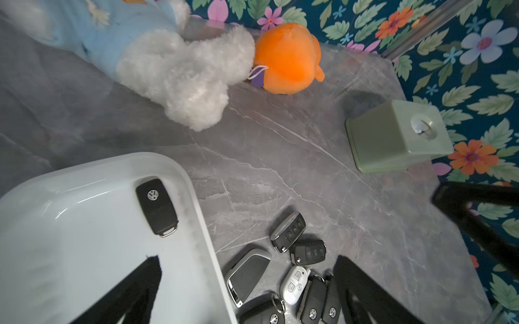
Operator: Looking at this photo, which side of the small black plastic car key located at column 312, row 301 holds the white plush bear, right or left?
Robot: Left
Operator: Asked to hand over the right-hand one of the two as seen in the picture, which would you give, the small black plastic car key located at column 312, row 301 or the white plush bear?
Robot: The small black plastic car key
